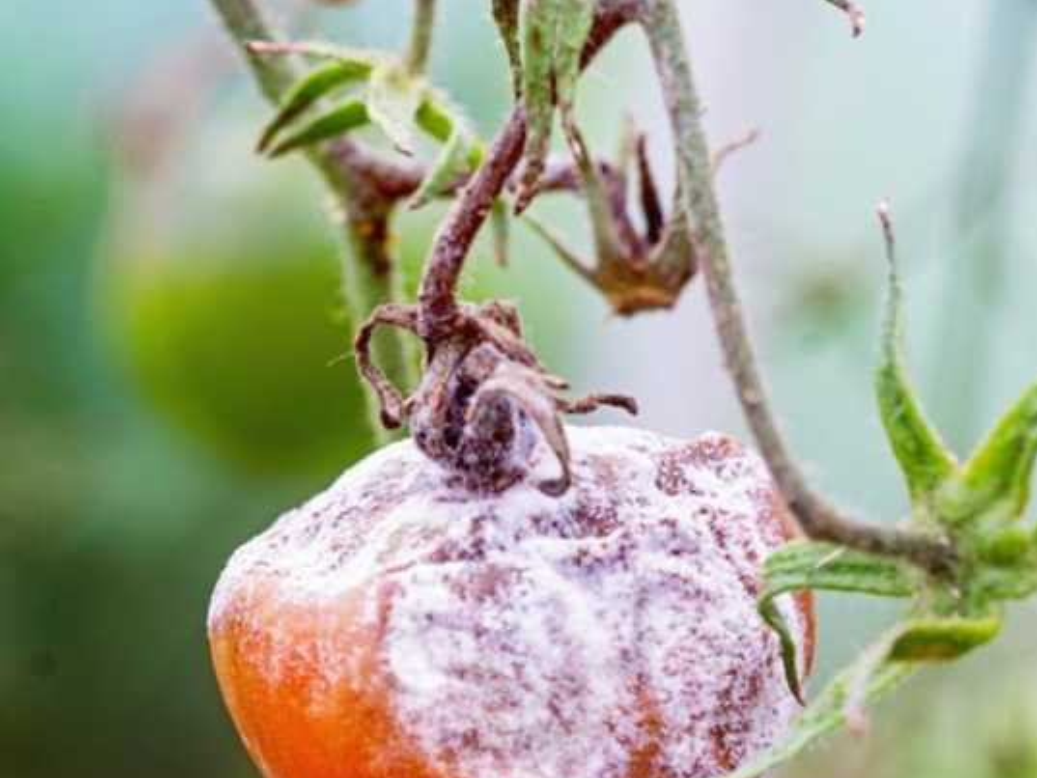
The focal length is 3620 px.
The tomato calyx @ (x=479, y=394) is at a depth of 32 centimeters.
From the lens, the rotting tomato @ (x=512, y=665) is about 32 centimeters away.
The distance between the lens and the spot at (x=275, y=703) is 32 centimeters.
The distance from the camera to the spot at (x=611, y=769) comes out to 32 centimeters.
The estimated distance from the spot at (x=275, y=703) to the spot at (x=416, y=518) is 2 centimeters.
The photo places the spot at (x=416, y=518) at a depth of 32 centimeters.
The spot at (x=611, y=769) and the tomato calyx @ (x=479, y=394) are 3 centimeters apart.
